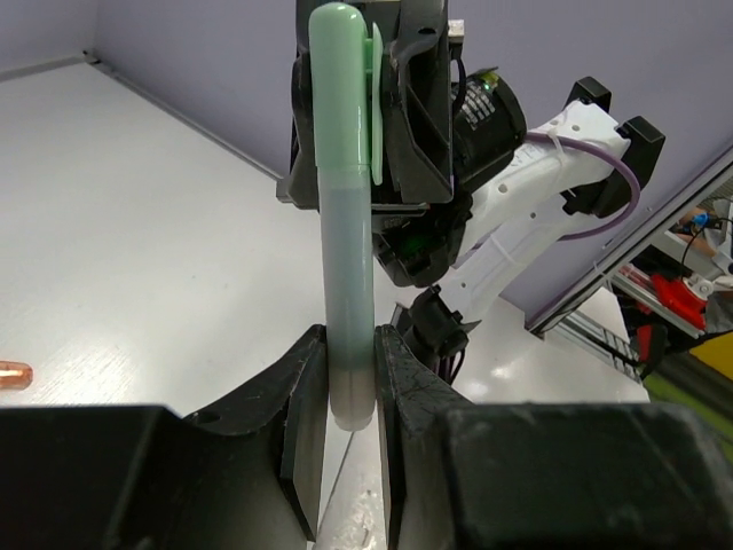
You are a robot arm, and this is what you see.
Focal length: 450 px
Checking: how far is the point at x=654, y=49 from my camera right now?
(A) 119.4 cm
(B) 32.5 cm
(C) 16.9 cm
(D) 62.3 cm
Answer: D
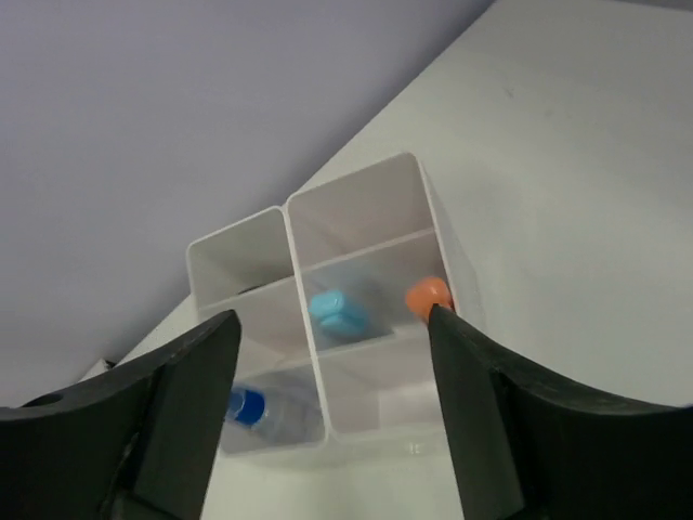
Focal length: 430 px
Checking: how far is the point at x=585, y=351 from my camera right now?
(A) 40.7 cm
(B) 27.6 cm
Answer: B
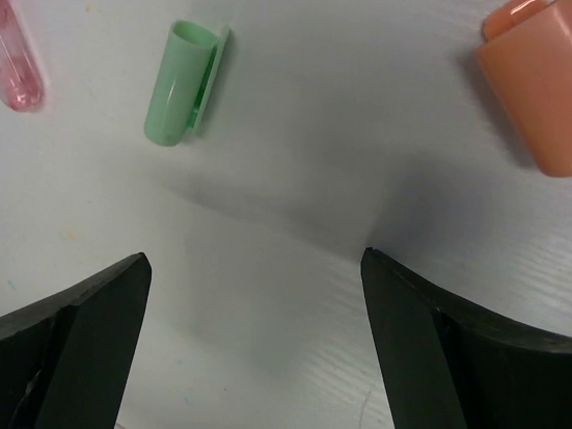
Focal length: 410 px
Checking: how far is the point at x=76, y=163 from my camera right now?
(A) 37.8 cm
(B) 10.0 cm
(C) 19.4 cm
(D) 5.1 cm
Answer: C
